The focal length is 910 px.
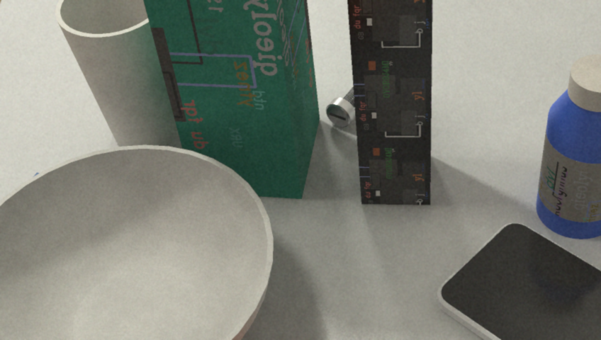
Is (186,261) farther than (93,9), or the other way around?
(93,9)

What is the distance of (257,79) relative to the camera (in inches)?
19.54

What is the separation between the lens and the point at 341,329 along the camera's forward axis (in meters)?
0.494

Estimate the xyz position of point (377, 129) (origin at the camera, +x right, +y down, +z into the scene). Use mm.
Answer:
(43, -23, 508)

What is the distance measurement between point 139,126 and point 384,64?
7.34 inches

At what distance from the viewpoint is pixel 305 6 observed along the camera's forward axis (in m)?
0.537

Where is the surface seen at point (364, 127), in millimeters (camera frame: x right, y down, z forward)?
(36, -24, 508)

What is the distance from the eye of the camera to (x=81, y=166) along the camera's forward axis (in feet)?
1.735

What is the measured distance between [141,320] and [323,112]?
0.636ft

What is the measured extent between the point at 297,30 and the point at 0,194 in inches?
8.90

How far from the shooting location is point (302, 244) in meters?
0.538

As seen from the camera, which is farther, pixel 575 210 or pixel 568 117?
pixel 575 210

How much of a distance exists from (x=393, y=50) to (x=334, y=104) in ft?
0.425

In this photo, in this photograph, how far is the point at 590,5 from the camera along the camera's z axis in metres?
0.669

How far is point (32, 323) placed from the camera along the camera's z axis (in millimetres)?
502

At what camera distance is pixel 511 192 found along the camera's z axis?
0.551 metres

